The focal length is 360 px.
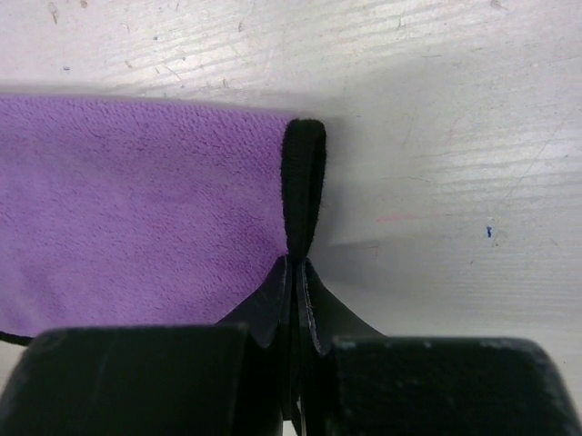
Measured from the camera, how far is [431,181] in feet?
0.409

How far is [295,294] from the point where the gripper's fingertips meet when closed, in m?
0.034

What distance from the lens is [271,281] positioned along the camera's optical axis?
0.115m

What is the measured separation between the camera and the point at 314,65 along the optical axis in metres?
0.120

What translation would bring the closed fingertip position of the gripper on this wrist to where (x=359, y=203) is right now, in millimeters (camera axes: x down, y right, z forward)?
(-25, 24, -15)

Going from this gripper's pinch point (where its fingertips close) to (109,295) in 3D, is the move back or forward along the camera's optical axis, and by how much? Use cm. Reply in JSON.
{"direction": "forward", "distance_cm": 3.2}

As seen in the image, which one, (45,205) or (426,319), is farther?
(45,205)

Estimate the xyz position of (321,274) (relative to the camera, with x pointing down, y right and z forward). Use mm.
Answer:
(21, 10, 151)

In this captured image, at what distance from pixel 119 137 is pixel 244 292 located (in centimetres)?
8.3

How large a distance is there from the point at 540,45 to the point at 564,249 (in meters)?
0.067

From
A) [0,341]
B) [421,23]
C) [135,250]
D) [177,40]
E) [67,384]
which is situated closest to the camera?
[67,384]

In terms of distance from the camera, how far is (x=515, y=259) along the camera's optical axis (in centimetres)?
12.7

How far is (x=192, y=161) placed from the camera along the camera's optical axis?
0.461ft

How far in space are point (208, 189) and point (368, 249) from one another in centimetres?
6.8

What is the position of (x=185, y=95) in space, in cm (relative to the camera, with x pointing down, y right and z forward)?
(-4.9, -4.3, 13.6)

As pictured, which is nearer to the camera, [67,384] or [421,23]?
[67,384]

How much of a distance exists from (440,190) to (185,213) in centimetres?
10.2

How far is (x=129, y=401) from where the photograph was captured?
1.19 inches

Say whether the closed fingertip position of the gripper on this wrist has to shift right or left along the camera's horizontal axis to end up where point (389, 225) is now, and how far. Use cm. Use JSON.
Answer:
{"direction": "right", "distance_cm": 3.6}

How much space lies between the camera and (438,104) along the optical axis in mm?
115

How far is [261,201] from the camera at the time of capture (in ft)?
0.459

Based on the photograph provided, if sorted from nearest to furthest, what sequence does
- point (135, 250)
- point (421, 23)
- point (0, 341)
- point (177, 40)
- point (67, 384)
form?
point (67, 384) < point (421, 23) < point (177, 40) < point (135, 250) < point (0, 341)

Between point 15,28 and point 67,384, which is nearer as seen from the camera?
point 67,384

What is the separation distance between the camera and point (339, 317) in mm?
86

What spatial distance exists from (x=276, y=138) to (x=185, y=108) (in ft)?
0.124

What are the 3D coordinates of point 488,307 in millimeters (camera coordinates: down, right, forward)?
(32, 73, 137)

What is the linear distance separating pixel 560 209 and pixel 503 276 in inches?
1.18
